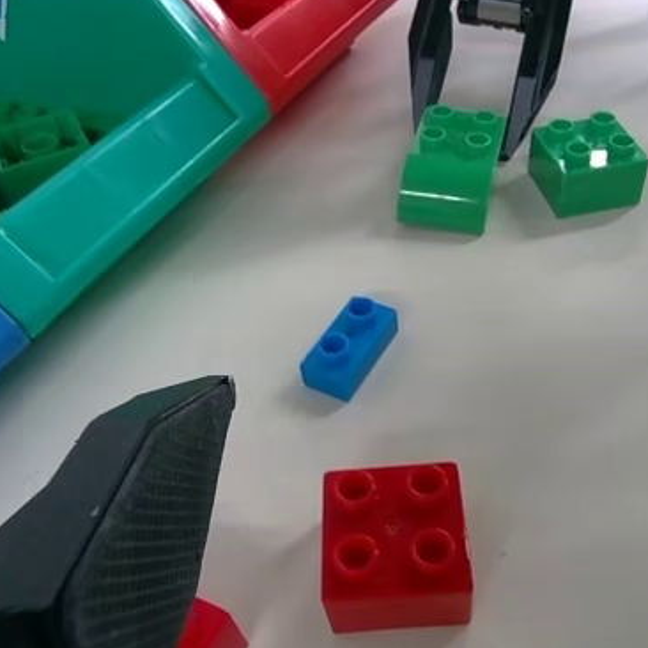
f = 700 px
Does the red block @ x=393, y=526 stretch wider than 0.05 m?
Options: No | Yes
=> No
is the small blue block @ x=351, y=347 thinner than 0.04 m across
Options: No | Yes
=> Yes
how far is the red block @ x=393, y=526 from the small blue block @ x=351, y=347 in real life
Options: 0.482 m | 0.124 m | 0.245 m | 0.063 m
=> 0.063 m
